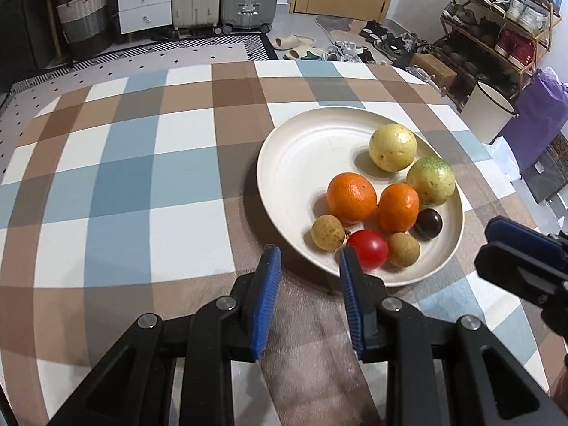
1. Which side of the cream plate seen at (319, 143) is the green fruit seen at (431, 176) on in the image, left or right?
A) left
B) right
B
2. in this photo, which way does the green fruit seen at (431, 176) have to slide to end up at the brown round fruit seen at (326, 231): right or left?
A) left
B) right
A
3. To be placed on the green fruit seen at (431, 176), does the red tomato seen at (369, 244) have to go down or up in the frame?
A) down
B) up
B
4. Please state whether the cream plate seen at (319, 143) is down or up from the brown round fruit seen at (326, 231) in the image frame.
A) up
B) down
A
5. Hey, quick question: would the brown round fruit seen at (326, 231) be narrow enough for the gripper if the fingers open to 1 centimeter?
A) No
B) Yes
A
